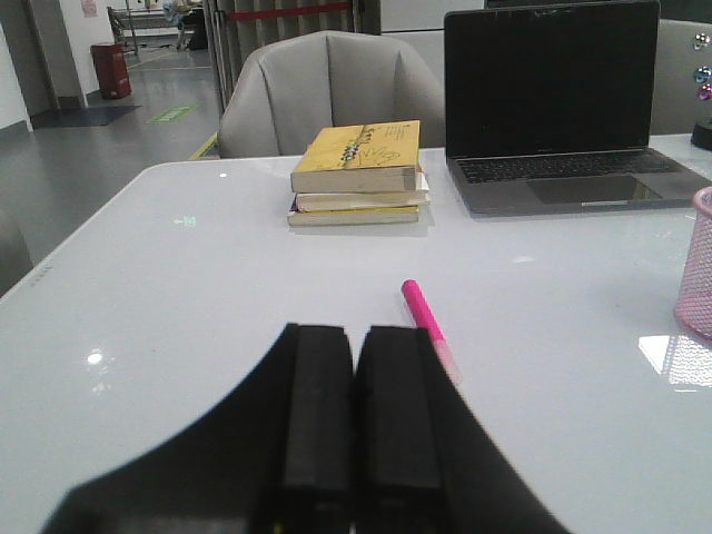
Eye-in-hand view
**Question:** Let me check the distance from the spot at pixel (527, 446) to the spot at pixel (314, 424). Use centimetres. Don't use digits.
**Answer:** Twenty-eight centimetres.

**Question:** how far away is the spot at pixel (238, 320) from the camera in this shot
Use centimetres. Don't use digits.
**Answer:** Forty-seven centimetres.

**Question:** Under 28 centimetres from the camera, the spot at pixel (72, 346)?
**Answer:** No.

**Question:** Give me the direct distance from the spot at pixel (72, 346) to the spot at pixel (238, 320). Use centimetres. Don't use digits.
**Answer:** Thirteen centimetres.

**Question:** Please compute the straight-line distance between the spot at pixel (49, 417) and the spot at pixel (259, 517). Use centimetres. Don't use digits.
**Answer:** Thirty-seven centimetres.

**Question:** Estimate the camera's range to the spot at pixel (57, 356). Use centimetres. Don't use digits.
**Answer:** Forty-three centimetres.

